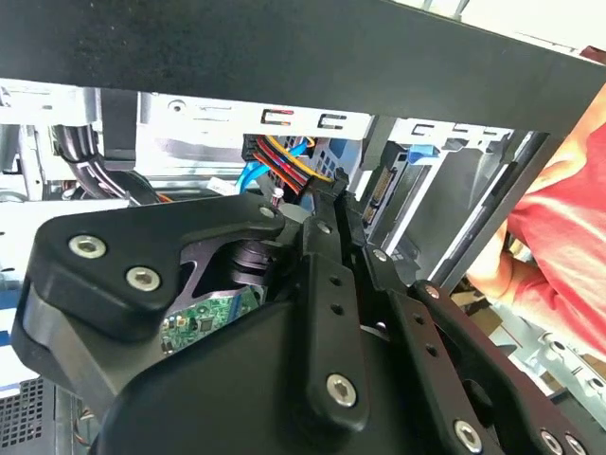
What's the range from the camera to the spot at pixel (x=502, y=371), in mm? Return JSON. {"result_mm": 95}
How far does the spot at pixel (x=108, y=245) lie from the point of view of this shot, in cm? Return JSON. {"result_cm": 7.7}
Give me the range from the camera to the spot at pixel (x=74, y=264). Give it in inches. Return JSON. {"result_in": 2.7}
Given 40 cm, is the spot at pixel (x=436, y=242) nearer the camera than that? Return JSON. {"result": true}
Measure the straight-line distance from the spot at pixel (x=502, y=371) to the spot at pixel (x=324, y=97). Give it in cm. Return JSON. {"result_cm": 9.5}
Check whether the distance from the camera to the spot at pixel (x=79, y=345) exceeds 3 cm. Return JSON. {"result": true}
